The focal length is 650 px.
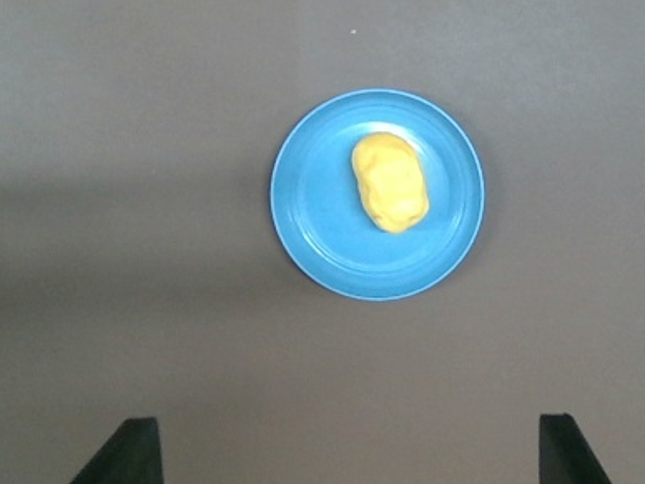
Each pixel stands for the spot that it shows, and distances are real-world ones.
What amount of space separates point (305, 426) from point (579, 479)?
22.53 inches

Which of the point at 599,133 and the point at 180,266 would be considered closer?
the point at 599,133

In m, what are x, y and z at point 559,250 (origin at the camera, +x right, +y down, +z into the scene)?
(0.231, 0.008, 0.609)

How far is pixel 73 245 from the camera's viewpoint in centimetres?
65.6

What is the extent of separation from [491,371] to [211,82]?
15.44 inches

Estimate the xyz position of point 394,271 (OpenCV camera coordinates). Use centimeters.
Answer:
(7.0, 2.8, 61.7)

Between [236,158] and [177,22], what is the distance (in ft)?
0.453

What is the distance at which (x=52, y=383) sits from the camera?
686 mm

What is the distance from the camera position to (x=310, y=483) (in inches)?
26.80

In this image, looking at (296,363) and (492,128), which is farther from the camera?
(296,363)

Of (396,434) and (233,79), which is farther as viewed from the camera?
(396,434)

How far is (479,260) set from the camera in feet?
2.032

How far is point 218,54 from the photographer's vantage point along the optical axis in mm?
605

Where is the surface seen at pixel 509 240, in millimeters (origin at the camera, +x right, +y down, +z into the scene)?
(182, -2, 612)

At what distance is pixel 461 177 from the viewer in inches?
23.34

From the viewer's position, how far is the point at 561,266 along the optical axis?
2.009ft

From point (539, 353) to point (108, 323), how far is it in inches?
16.85

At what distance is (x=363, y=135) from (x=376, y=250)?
110mm

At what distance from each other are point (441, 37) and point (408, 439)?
400mm

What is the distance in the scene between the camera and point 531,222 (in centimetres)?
60.7

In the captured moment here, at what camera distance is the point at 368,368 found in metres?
0.652
